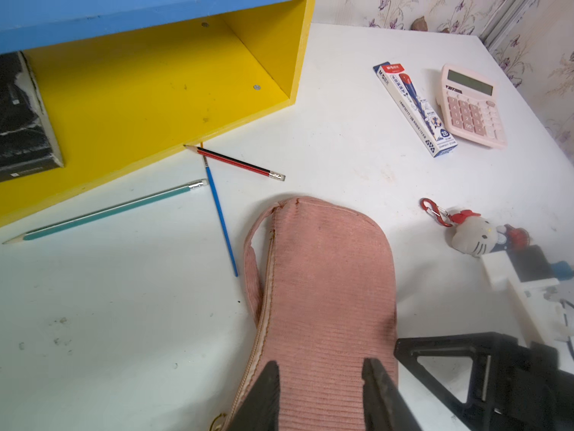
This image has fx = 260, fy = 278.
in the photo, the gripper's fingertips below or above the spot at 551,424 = above
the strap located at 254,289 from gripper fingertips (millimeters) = 175
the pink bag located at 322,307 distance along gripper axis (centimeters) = 13.0
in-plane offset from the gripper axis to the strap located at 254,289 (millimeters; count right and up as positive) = (-70, -81)
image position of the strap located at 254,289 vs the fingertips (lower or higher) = higher
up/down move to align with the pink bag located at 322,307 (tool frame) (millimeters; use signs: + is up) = -94
